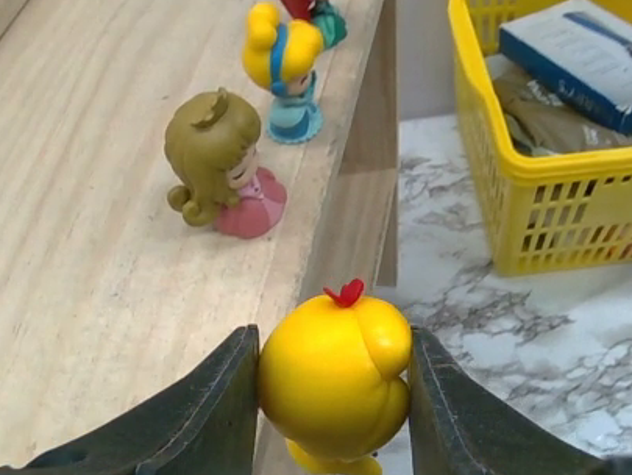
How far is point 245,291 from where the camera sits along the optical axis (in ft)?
0.755

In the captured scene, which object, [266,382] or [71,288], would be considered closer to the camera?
[266,382]

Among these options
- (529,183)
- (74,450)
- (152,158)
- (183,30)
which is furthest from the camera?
(529,183)

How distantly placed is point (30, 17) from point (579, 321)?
1.918ft

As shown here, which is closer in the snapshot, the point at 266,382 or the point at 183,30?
the point at 266,382

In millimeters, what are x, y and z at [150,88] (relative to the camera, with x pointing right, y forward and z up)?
(-77, 296, 70)

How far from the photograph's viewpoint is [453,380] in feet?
0.337

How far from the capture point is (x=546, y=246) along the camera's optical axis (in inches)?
24.73

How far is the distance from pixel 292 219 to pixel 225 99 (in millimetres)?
58

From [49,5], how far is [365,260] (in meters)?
0.270

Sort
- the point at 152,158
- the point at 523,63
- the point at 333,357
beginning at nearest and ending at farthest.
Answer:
1. the point at 333,357
2. the point at 152,158
3. the point at 523,63

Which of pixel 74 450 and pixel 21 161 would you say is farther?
pixel 21 161

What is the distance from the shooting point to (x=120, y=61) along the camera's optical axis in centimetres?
30.8

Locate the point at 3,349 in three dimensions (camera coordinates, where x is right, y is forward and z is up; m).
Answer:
(-0.112, 0.227, -0.041)

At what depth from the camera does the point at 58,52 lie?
31.6 cm

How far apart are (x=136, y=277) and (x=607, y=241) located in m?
0.543

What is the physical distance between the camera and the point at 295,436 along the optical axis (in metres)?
0.132

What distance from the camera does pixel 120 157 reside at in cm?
27.3

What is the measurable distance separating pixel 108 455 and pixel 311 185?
188 mm

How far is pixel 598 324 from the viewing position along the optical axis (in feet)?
2.134

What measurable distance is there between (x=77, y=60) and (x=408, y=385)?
0.255 m

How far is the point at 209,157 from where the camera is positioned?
0.684 feet

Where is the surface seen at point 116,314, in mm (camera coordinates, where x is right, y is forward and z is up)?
(-73, 230, -29)
